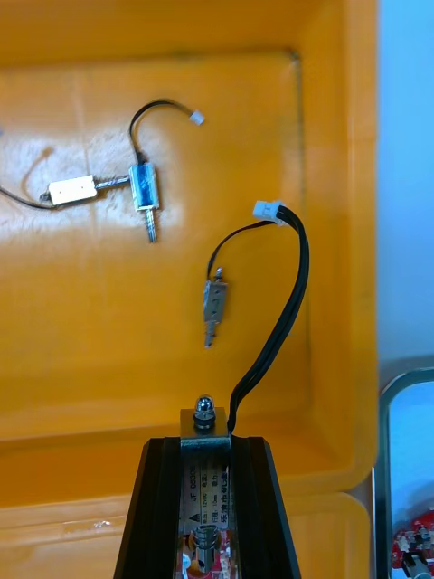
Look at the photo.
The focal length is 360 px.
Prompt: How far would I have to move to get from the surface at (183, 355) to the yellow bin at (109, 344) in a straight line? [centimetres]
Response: 5.6 cm

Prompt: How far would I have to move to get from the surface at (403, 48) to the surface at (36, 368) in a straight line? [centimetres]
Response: 35.0 cm

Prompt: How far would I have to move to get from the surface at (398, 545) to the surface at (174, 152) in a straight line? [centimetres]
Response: 37.5 cm

